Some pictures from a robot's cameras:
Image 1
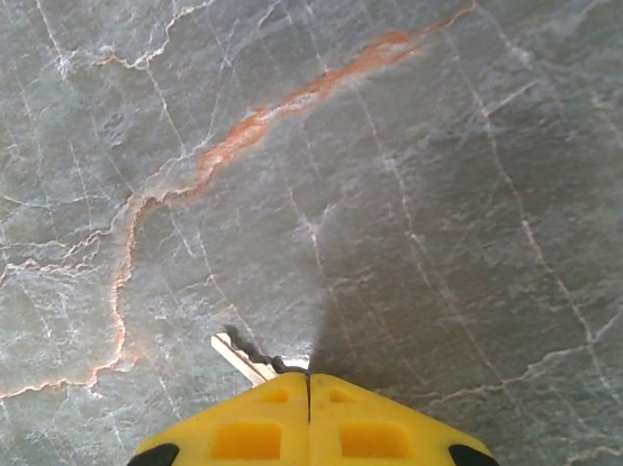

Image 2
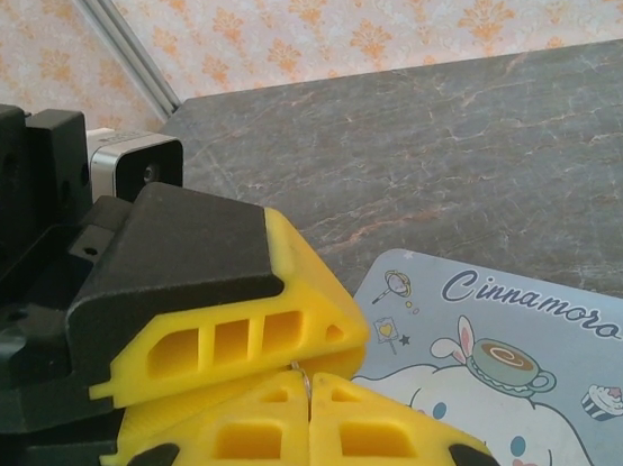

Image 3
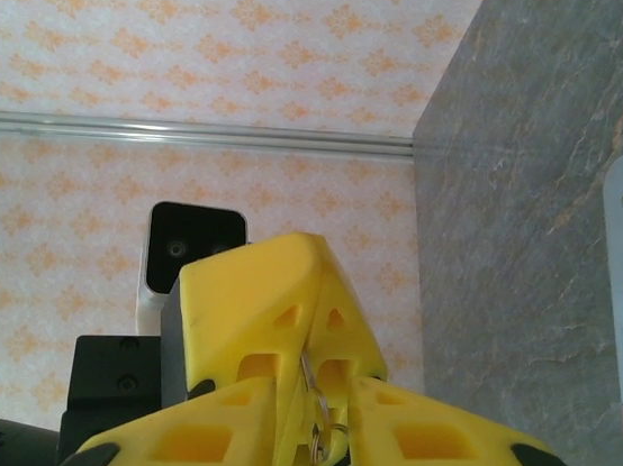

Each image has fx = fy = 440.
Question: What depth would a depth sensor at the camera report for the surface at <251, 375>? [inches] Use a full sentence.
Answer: The picture puts the surface at <251, 375> at a depth of 3.9 inches.

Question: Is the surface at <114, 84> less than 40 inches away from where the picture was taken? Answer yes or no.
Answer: yes

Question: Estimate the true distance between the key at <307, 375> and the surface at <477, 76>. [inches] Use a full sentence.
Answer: From the key at <307, 375> to the surface at <477, 76> it is 20.5 inches.

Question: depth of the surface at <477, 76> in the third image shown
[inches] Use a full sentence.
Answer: Along the camera's viewing axis, the surface at <477, 76> in the third image shown is 20.7 inches out.

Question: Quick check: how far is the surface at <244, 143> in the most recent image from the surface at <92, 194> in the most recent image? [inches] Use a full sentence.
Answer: Going straight from the surface at <244, 143> in the most recent image to the surface at <92, 194> in the most recent image covers 11.6 inches.

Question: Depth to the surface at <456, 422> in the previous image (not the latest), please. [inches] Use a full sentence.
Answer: The z-distance from the camera to the surface at <456, 422> in the previous image (not the latest) is 7.7 inches.

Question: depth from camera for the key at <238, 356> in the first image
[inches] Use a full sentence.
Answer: The distance from the camera to the key at <238, 356> in the first image comes out to 4.1 inches.

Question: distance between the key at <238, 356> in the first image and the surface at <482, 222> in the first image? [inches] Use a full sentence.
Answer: Measured point to point, the key at <238, 356> in the first image and the surface at <482, 222> in the first image are 2.4 inches apart.

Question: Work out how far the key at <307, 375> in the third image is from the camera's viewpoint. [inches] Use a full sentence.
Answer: The key at <307, 375> in the third image lies at roughly 3.9 inches from the camera.

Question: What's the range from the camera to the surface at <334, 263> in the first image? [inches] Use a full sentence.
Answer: Seen from the camera, the surface at <334, 263> in the first image lies at a depth of 3.6 inches.

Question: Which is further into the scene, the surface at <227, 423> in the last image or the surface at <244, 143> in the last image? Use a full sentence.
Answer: Depth comparison of the surface at <227, 423> in the last image and the surface at <244, 143> in the last image: the farther is the surface at <244, 143> in the last image.

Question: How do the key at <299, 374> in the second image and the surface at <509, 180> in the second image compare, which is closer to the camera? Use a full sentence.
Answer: Of the key at <299, 374> in the second image and the surface at <509, 180> in the second image, the shallower in depth is the key at <299, 374> in the second image.

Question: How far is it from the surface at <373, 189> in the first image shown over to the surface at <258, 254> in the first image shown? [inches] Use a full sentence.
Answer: Between the surface at <373, 189> in the first image shown and the surface at <258, 254> in the first image shown, the distance is 1.2 inches.

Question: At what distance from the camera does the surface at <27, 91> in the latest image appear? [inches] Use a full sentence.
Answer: The camera is separated from the surface at <27, 91> in the latest image by 29.7 inches.

